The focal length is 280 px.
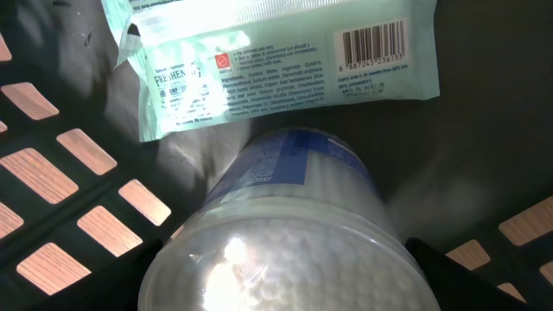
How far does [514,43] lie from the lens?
0.352 ft

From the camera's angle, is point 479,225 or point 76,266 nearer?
point 76,266

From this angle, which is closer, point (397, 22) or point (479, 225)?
point (397, 22)

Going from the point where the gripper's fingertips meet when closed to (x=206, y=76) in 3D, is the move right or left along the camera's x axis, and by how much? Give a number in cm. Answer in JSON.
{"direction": "left", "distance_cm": 2.8}

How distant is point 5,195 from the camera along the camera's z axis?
9.8cm

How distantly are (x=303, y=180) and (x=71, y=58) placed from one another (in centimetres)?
13.6

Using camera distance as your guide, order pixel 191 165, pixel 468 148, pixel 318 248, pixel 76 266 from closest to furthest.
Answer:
1. pixel 318 248
2. pixel 76 266
3. pixel 468 148
4. pixel 191 165

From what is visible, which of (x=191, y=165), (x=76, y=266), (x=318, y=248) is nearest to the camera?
(x=318, y=248)

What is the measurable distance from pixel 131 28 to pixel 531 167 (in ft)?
0.57

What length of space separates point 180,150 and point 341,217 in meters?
0.11

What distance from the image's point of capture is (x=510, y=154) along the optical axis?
12.1cm

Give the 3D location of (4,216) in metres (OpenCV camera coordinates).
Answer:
(-0.093, 0.021, 0.094)

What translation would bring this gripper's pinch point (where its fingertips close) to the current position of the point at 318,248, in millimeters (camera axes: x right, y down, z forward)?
(11, -11, -27)

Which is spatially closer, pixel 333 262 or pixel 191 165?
pixel 333 262

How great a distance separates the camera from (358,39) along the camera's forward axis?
0.10m

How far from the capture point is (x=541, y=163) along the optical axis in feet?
0.39

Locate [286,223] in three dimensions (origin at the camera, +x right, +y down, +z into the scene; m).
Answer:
(0.002, 0.016, 0.067)

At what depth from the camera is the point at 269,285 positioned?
0.236 ft

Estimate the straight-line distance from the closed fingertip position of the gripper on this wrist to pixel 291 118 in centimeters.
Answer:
6.2

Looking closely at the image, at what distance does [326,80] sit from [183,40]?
0.06 m

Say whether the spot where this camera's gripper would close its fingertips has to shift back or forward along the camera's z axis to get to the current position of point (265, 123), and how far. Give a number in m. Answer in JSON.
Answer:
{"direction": "forward", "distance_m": 0.038}

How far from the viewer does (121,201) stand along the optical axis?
0.13 m

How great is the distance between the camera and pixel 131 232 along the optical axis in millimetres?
122

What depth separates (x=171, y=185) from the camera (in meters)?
0.15

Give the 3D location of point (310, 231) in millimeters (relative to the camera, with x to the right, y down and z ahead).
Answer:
(8, 18, 67)

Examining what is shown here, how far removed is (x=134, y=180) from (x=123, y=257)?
0.07 metres
